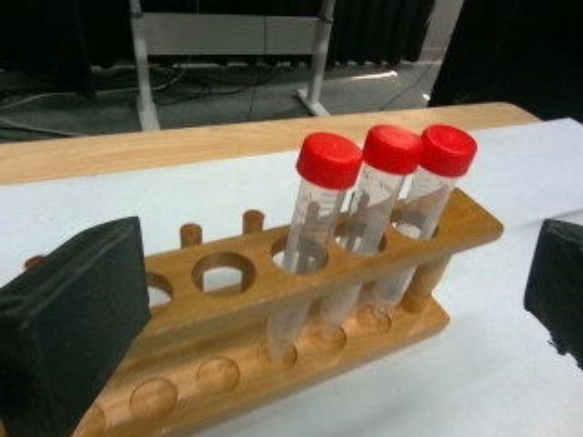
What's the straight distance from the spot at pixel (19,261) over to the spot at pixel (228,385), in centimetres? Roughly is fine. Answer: The distance is about 16 centimetres.
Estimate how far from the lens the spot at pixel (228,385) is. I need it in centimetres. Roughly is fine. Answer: Around 19 centimetres.
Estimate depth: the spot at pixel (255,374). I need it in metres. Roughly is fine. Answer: Maybe 0.19 metres.
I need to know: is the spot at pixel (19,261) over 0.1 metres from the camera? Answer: yes
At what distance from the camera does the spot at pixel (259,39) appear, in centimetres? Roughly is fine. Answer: Roughly 168 centimetres from the viewpoint.
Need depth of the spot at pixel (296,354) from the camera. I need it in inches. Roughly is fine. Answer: Looks like 8 inches.
